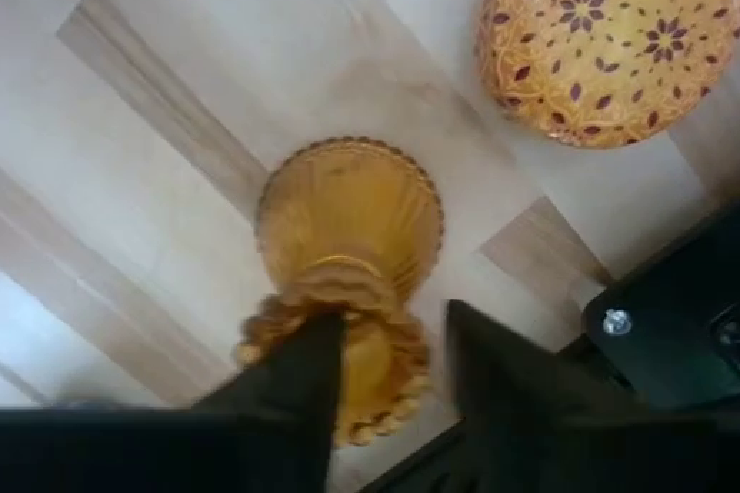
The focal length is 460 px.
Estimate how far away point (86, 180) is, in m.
0.175
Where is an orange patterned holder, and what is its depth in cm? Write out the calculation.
Pixel: (603, 50)
Edges: (479, 63), (726, 63)
Size in pixels = 726 - 479 = 247 px
Actual size ≈ 6.2 cm
Depth = focal length · actual size / size in pixels = 460 · 6.2 / 247 = 11.5 cm
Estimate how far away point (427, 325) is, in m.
0.191
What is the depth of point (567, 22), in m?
0.114
